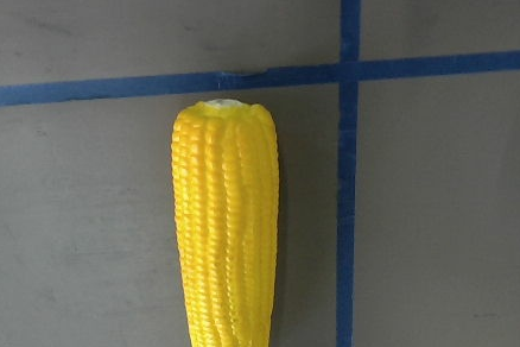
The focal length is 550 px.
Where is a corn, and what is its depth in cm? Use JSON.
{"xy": [226, 176], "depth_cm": 24.6}
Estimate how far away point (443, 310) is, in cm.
33.0
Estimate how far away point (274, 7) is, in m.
0.265
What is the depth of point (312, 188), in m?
0.299
